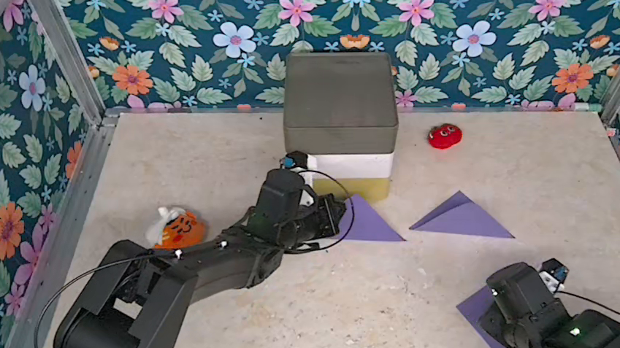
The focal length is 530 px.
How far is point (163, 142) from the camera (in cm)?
118.0
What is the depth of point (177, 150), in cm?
116.2
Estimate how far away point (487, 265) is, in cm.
98.6
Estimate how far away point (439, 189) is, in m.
1.092
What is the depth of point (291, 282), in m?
0.954
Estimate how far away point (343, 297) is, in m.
0.954
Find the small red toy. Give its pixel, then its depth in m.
(447, 136), 1.141 m
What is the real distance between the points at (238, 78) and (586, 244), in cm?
79.0
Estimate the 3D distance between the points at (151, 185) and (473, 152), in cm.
68.8
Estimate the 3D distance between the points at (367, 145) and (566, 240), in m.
0.427
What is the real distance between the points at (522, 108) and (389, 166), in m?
0.452
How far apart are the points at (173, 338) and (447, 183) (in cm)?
72.4
